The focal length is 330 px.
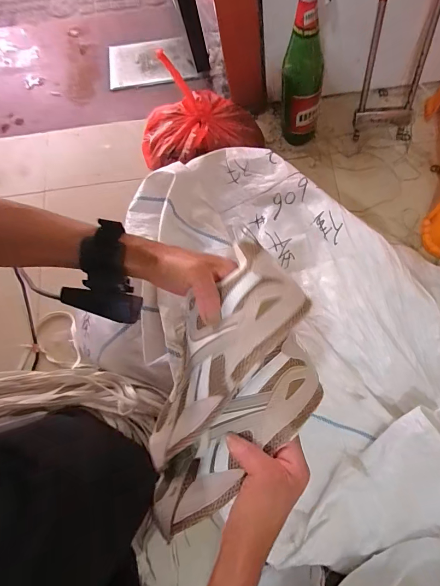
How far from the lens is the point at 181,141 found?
0.59m

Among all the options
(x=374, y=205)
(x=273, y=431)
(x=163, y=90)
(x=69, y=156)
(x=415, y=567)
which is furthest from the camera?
(x=69, y=156)

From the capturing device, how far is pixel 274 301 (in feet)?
0.95

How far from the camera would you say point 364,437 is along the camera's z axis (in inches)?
18.39

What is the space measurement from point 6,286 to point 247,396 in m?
0.62

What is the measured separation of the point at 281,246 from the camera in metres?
0.51

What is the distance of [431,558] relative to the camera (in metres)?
0.42

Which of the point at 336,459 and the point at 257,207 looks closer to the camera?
the point at 336,459

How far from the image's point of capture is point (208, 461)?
33.0 centimetres

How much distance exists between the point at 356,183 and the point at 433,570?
63.4 cm

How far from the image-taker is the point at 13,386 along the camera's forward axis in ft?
1.43

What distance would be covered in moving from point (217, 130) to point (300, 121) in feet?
0.51

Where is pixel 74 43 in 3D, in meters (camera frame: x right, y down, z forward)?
(-0.317, -0.568, 0.805)

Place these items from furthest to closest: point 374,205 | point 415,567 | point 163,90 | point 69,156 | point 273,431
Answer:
point 69,156, point 163,90, point 374,205, point 415,567, point 273,431

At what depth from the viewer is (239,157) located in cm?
54.8

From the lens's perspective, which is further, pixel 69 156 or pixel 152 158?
pixel 69 156

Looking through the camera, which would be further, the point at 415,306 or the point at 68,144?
the point at 68,144

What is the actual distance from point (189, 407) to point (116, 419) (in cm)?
21.5

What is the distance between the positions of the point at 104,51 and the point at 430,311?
86.8cm

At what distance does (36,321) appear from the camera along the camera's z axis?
651mm

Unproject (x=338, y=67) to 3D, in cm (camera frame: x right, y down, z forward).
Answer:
(25.5, -47.6, 65.2)

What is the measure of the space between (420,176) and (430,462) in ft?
1.69

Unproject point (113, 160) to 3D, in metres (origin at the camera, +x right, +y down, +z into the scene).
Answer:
(-0.237, -0.314, 0.826)
